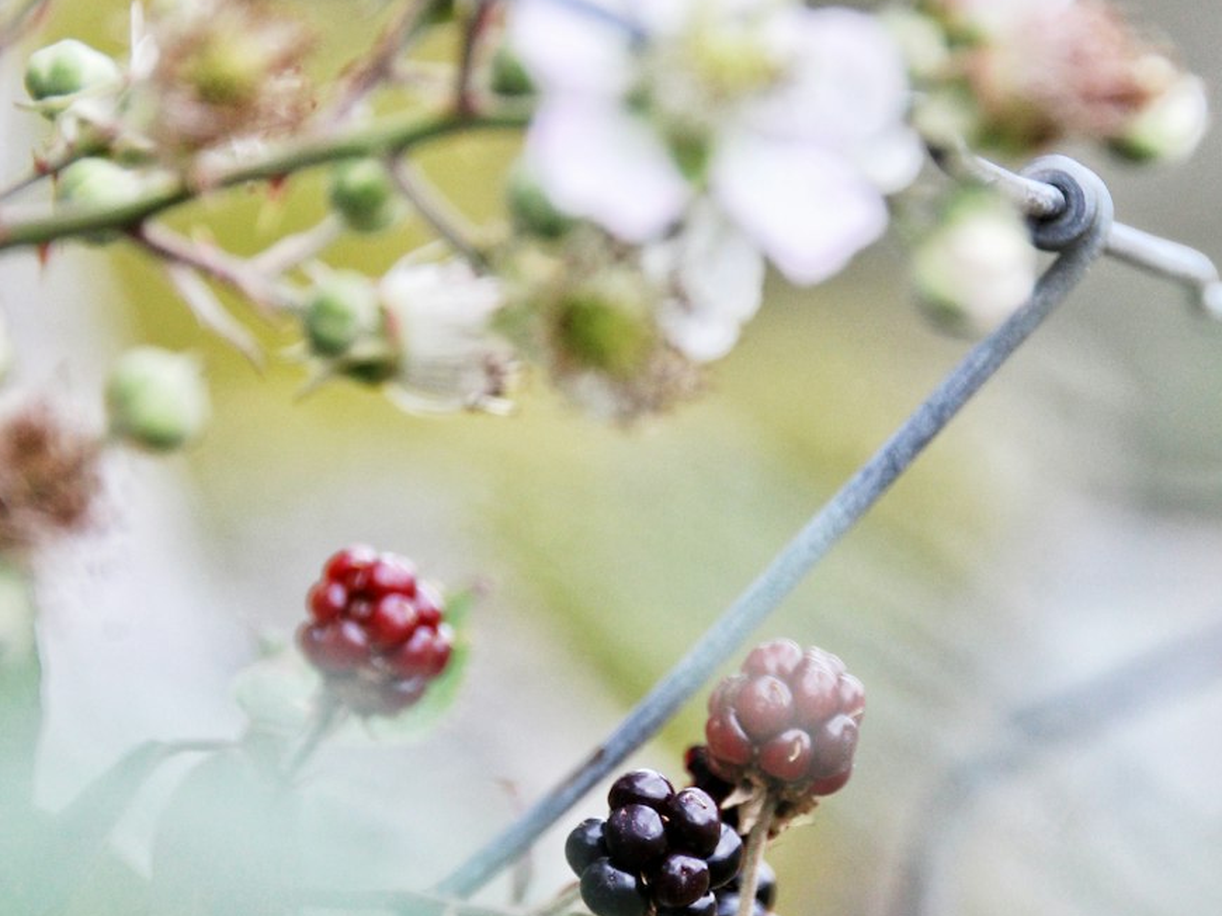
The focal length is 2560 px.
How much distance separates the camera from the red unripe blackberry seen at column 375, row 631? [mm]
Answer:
242 millimeters
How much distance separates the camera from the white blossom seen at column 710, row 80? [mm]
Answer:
186 millimeters
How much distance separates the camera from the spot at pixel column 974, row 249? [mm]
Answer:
191 millimeters
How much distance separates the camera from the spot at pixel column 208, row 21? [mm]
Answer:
199 millimeters
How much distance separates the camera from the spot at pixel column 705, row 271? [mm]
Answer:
194 millimeters
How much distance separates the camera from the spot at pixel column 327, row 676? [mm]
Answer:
242 millimeters
